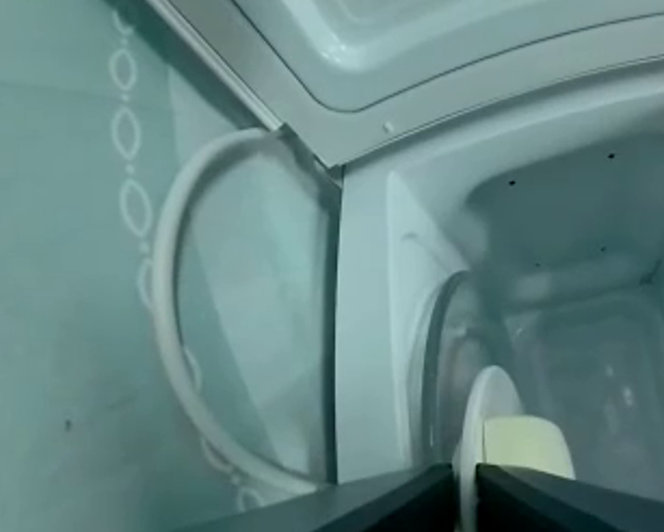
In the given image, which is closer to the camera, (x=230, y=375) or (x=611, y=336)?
(x=230, y=375)

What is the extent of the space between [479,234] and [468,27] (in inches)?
5.26

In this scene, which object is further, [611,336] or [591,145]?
[611,336]

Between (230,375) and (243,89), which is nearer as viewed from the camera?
(230,375)

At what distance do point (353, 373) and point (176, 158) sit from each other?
105 mm

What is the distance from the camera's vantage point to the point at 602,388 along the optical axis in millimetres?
233

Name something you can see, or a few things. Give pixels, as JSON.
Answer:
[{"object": "white plate", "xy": [476, 424]}]

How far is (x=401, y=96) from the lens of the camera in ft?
0.428

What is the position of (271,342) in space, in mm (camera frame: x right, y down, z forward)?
(-25, 30, 135)

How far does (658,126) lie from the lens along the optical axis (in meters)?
0.095

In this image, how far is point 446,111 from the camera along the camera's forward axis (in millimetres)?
130

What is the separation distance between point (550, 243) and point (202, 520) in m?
0.276

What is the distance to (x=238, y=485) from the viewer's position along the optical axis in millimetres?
104

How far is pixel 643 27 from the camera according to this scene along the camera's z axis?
2.83 inches

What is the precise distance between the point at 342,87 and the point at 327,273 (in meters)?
0.085

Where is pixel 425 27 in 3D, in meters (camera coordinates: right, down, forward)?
(0.027, -0.090, 0.108)

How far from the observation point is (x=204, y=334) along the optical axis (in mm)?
116

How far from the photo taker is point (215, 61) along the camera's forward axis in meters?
0.133
